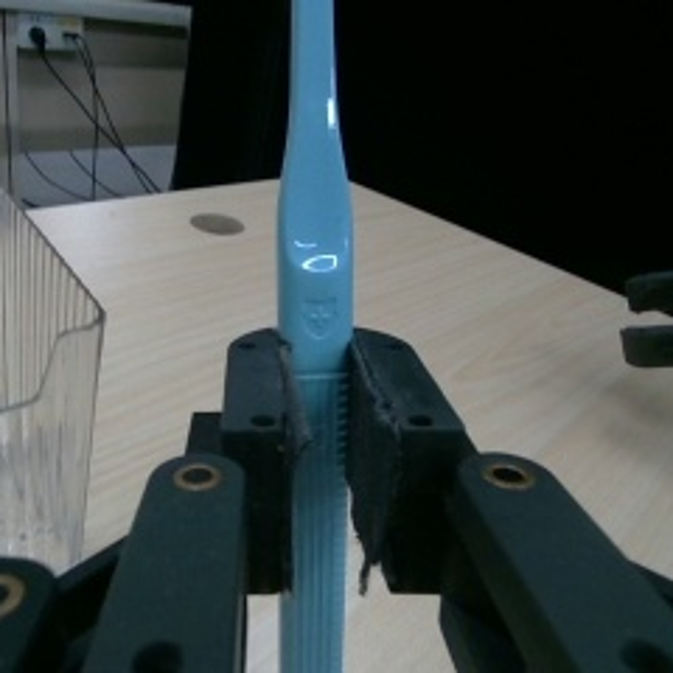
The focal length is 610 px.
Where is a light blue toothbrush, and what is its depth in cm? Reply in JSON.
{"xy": [312, 194], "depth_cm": 9.4}
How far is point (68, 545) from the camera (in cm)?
20.9
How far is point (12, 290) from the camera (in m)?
0.222
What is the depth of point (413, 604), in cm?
23.1
